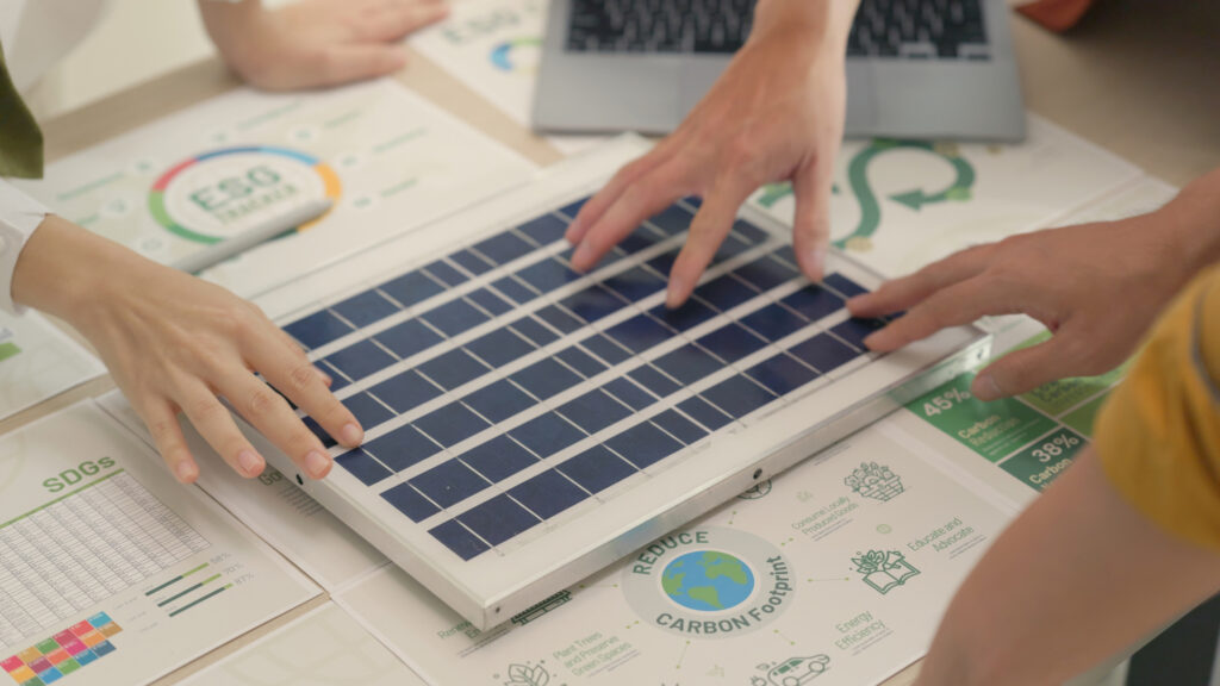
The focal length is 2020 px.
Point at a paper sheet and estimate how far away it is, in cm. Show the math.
Pixel: (281, 176)
Edges: (20, 187), (522, 157)
Size in pixels = sqrt((522 - 20)^2 + (187 - 157)^2) = 503 px
Physical size ≈ 29.2 cm
Depth = focal length * physical size / size in pixels = 2020 * 29.2 / 503 = 117.3 cm
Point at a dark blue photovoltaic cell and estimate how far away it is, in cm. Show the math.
Pixel: (402, 448)
Edges: (365, 449), (440, 446)
Size in pixels = sqrt((440 - 365)^2 + (449 - 446)^2) = 75 px
Physical size ≈ 3.5 cm
Depth = focal length * physical size / size in pixels = 2020 * 3.5 / 75 = 94.3 cm
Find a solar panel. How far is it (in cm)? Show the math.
Pixel: (579, 392)
Edges: (272, 460), (975, 334)
Size in pixels = sqrt((975 - 272)^2 + (460 - 334)^2) = 714 px
Physical size ≈ 34.8 cm
Depth = focal length * physical size / size in pixels = 2020 * 34.8 / 714 = 98.5 cm
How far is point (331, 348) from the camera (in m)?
1.00
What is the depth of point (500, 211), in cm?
110.4
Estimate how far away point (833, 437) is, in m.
0.98
